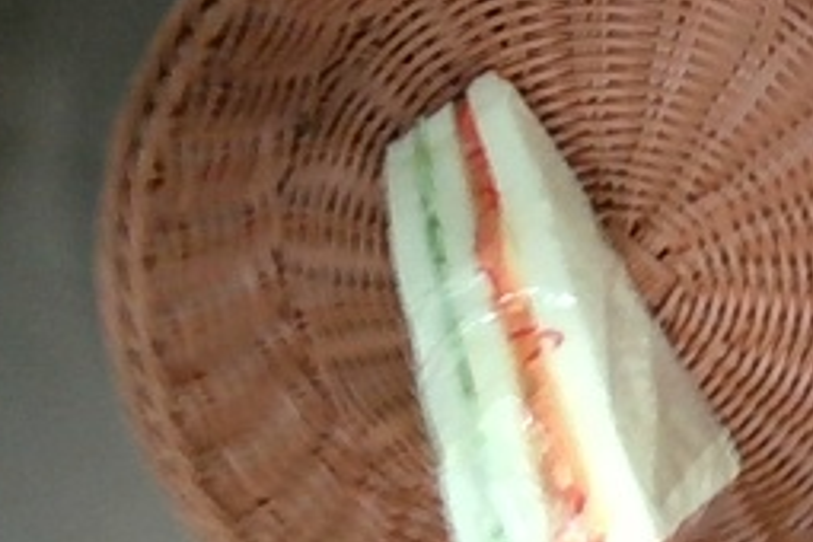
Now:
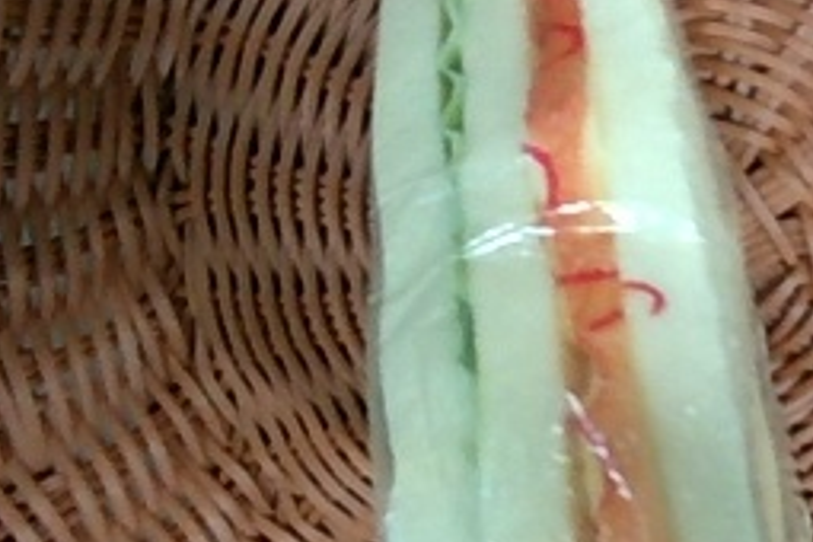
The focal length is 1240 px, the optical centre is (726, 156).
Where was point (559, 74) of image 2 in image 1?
[488, 221]
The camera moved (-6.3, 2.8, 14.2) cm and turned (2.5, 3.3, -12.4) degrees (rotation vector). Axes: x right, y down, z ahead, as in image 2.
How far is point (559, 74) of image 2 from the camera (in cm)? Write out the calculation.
Same point in image 1: (488, 221)
Lens distortion: small
With the camera's turn undone = (488, 221) rotated by (-2.5, -3.3, 12.4) degrees = (398, 215)
Shift in x = 398 - 559 = -161 px
Pixels from centre = 398 - 726 = -328 px
Depth = (focal length × move right - pixels from centre × move ahead) / shift = (1240 × (-6.3) - (-328) × 14.2) / (-161) = (-7812 - (-4657.6)) / (-161) = -3154.4 / (-161) = 19.6 cm
